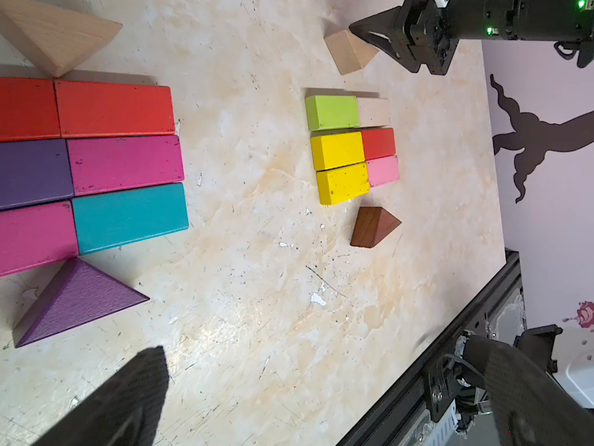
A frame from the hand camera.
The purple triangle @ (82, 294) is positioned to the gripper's left.
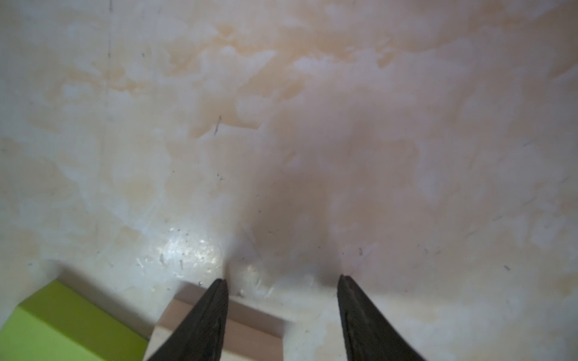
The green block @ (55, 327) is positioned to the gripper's left.
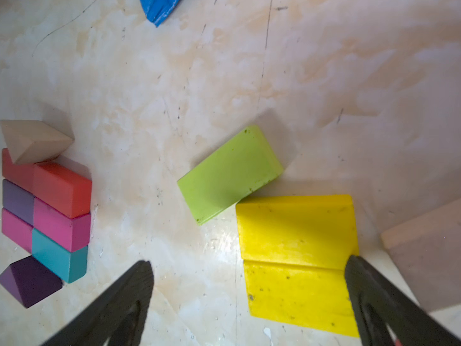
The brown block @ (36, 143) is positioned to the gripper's left.
